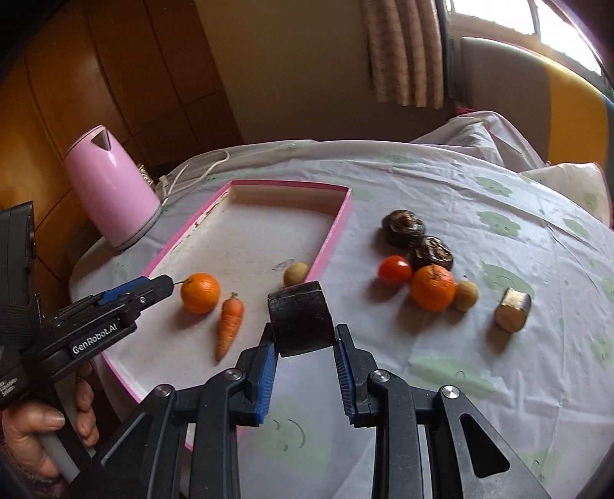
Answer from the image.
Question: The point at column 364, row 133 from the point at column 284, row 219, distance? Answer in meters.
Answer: approximately 1.105 m

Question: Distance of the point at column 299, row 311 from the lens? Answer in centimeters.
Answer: approximately 10.7 cm

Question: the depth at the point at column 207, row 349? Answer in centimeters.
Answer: approximately 19.2 cm

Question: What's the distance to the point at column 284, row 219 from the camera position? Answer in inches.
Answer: approximately 11.4 in

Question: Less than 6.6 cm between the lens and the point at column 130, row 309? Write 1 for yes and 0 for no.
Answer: 0

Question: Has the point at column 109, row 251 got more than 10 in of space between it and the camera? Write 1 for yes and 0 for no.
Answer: 1

